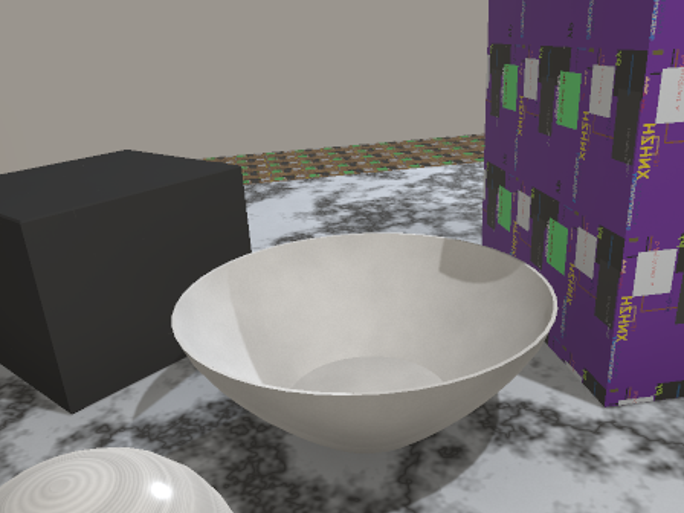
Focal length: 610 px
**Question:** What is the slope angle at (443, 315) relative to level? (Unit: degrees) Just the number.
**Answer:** 49

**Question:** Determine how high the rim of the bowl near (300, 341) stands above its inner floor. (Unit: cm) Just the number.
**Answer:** 5

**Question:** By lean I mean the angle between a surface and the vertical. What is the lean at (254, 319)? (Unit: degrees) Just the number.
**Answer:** 39

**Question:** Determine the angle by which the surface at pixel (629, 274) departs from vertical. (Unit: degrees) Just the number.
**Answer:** 0

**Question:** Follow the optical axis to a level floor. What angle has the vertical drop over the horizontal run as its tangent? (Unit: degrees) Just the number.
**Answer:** 20

